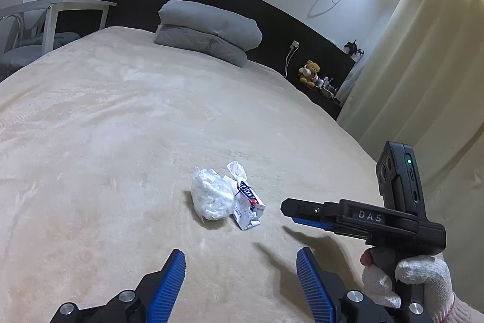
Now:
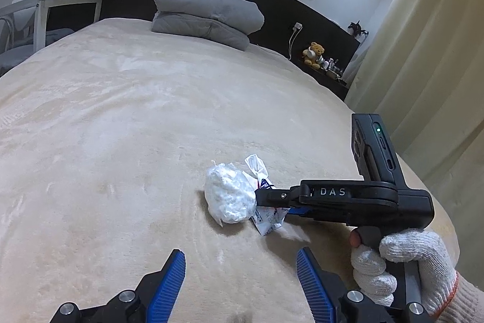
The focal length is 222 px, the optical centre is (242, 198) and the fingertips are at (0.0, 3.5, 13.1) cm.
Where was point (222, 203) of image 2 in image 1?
[203, 203]
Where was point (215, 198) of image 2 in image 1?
[198, 198]
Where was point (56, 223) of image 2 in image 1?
[64, 205]
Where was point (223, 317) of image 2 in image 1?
[201, 293]
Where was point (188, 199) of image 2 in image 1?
[179, 196]
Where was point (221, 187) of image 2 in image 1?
[202, 190]
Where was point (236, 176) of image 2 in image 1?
[215, 180]
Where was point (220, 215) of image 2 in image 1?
[202, 212]
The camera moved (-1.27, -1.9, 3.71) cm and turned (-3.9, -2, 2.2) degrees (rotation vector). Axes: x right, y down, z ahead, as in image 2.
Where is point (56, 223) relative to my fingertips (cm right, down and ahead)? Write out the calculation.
In image 1: (64, 205)
Lens distortion: too large to triangulate
Depth ≈ 13.6 cm
Right of the camera ≈ -15.7 cm
Down from the camera ≈ 2.0 cm
Offset = (right, down, depth) − fingertips = (-15.7, 2.0, 13.6) − (0.0, 3.5, 13.1) = (-15.7, -1.5, 0.5) cm
If I closed now, would that point be between the fingertips? no
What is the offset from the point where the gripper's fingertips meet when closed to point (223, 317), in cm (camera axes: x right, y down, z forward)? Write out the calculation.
In image 1: (201, 293)
Lens distortion: too large to triangulate
Depth ≈ 15.4 cm
Right of the camera ≈ -1.5 cm
Down from the camera ≈ 9.2 cm
Offset = (right, down, depth) − fingertips = (-1.5, 9.2, 15.4) − (0.0, 3.5, 13.1) = (-1.5, 5.7, 2.3) cm
If I closed now, would that point be between the fingertips? no
